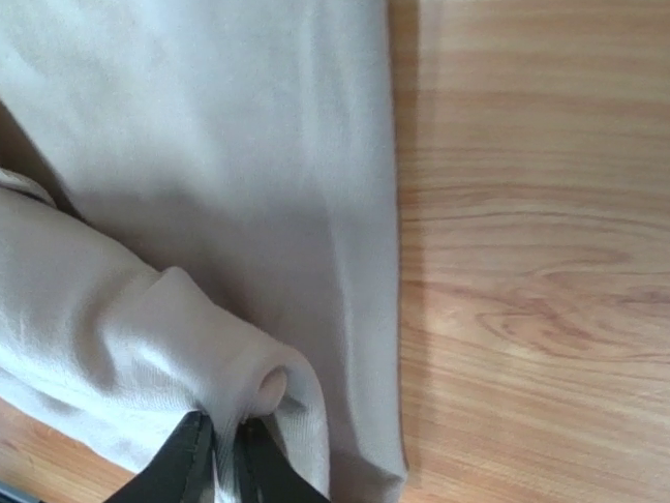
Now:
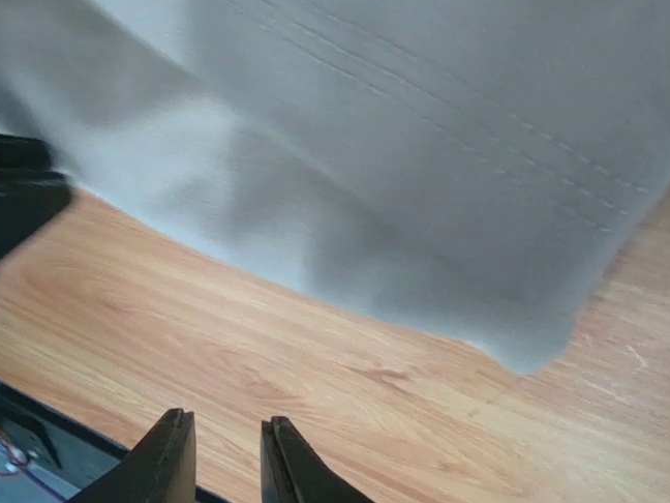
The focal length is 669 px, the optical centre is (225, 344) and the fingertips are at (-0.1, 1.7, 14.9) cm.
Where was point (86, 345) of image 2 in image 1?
[94, 479]
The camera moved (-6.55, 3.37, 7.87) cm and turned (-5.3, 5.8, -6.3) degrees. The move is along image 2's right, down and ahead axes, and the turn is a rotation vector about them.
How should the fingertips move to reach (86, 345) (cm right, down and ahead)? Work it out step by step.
Match in image 1: (94, 479)
Lens distortion: small
Corrected for the turn = (94, 479) rotated by (5.3, -5.8, 6.3) degrees = (13, 399)
Shift in x = 13 - 86 = -73 px
Pixels from centre = 13 - 225 = -212 px
Depth = (focal length * move right - pixels from centre * move ahead) / shift = (669 * (-6.55) - (-212) * 7.87) / (-73) = (-4381.95 - (-1668.44)) / (-73) = -2713.51 / (-73) = 37.2 cm
Right of the camera = (x - centre x) * depth / focal length = (86 - 225) * 37.2 / 669 = -7.7 cm
Down from the camera = (y - centre y) * depth / focal length = (345 - 344) * 37.2 / 669 = 0.1 cm
From the fingertips = (right, down, depth) - fingertips = (-7.7, 0.1, 37.2) - (-0.1, 1.7, 14.9) = (-7.6, -1.6, 22.3) cm
If I closed now, would that point be between the fingertips? no
